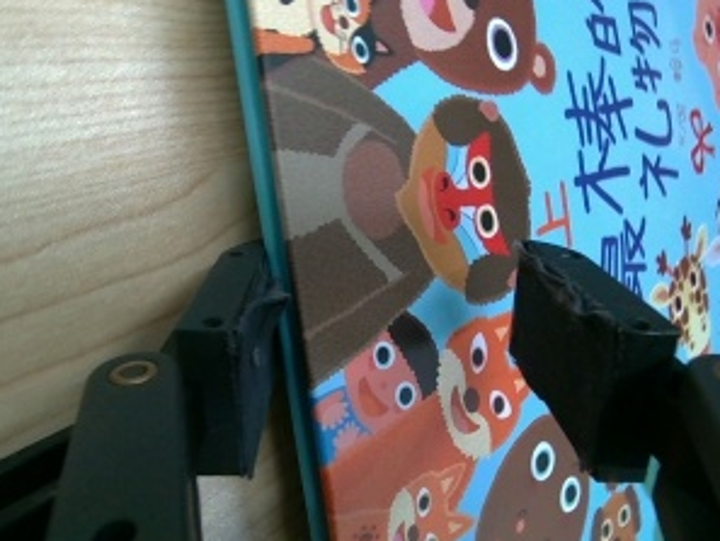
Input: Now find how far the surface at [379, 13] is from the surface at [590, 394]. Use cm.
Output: 7.6 centimeters.
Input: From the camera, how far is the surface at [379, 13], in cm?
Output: 9.9 centimeters.
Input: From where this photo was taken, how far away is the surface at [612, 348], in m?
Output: 0.072 meters.
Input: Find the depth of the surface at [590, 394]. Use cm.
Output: 7.8 centimeters.
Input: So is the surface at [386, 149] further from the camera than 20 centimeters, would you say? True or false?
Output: False.
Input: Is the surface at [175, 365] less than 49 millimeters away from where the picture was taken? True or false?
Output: False.
